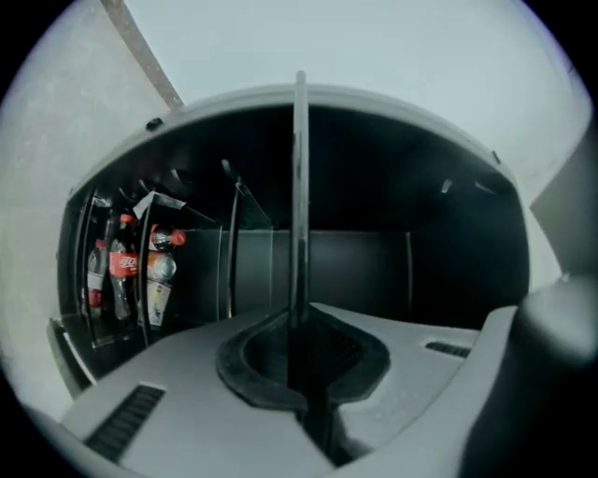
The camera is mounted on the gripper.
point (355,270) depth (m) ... 0.356
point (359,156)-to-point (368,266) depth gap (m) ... 0.244
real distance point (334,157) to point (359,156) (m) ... 0.023
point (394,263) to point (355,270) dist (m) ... 0.130
